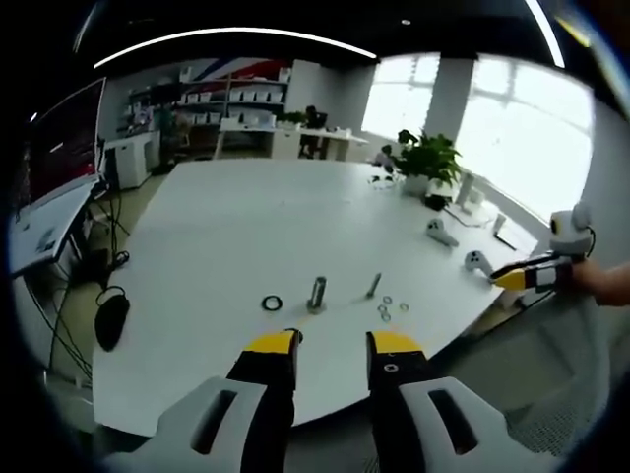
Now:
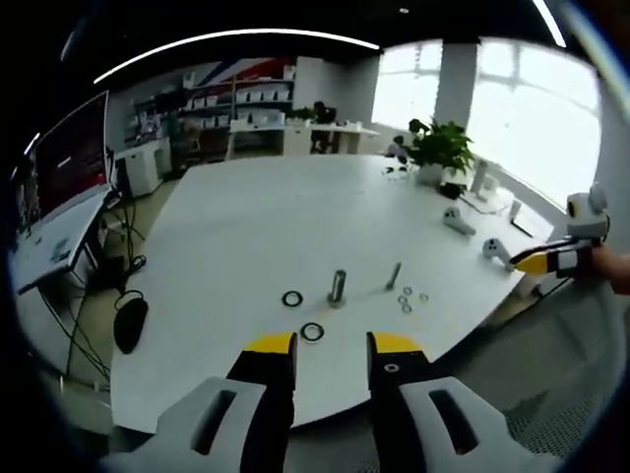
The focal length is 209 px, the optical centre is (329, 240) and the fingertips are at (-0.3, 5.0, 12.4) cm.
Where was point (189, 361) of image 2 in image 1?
[171, 362]
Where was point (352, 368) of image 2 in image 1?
[341, 371]
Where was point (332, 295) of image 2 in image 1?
[311, 301]
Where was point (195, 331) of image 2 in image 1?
[176, 332]
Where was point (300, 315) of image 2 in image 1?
[280, 320]
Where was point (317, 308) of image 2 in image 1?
[296, 314]
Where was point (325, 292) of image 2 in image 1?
[304, 298]
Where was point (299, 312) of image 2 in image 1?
[279, 317]
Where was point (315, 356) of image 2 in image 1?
[302, 359]
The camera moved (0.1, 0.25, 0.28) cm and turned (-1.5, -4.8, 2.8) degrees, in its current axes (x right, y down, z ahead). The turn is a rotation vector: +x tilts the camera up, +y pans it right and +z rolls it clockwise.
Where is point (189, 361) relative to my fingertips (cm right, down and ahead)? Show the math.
Same point in image 1: (171, 362)
Lens distortion: too large to triangulate
Depth ≈ 21.7 cm
Right of the camera ≈ -20.6 cm
Down from the camera ≈ 17.7 cm
Offset = (right, down, depth) − fingertips = (-20.6, 17.7, 21.7) − (-0.3, 5.0, 12.4) = (-20.3, 12.7, 9.3) cm
Between the fingers? no
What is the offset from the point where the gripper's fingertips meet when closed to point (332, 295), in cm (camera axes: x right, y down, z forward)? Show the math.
Same point in image 1: (311, 301)
Lens distortion: small
Corrected for the turn = (311, 301) rotated by (1.5, 4.8, -2.8) degrees = (331, 295)
Shift in x = 331 − 332 = -1 px, too small to triangulate
Depth ≈ 34.1 cm
Right of the camera = (x − centre x) × depth / focal length = (332 − 329) × 34.1 / 209 = 0.5 cm
Down from the camera = (y − centre y) × depth / focal length = (295 − 240) × 34.1 / 209 = 9.0 cm
Offset = (right, down, depth) − fingertips = (0.5, 9.0, 34.1) − (-0.3, 5.0, 12.4) = (0.8, 4.0, 21.7) cm
Between the fingers? no
